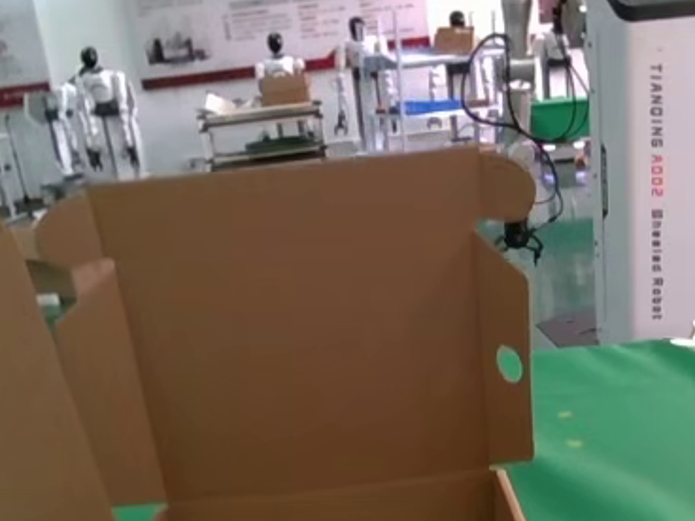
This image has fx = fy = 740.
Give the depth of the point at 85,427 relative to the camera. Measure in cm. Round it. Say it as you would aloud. Forty-seven centimetres.
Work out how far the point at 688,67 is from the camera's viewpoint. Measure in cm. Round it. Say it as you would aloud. One hundred seventy-two centimetres.
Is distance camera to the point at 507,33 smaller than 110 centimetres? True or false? False.
